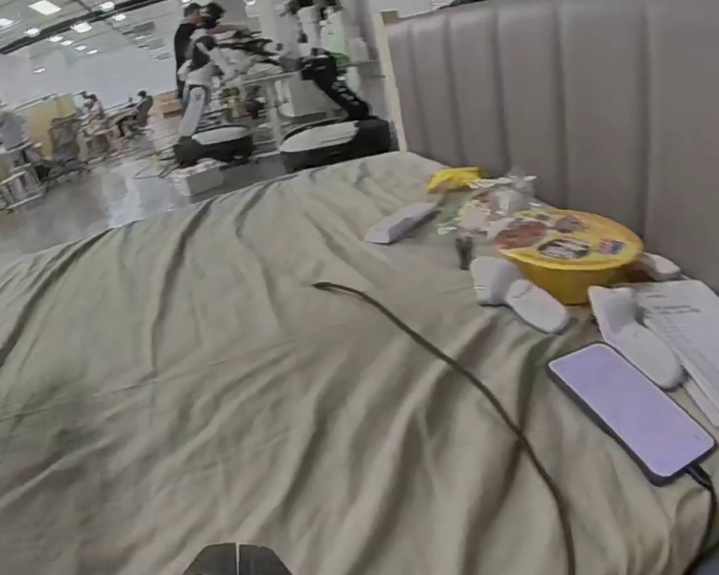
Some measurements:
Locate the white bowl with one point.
The camera can't see the white bowl from here.

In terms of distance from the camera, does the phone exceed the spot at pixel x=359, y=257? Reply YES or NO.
NO

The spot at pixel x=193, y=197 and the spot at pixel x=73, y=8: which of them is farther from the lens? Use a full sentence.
Of the two, the spot at pixel x=193, y=197 and the spot at pixel x=73, y=8, the farther is the spot at pixel x=73, y=8.

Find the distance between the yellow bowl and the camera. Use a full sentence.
The yellow bowl lies at roughly 54.6 cm from the camera.

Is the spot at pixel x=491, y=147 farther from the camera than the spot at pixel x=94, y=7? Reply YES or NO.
NO

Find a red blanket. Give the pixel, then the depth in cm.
This image doesn't seem to have a red blanket in it.

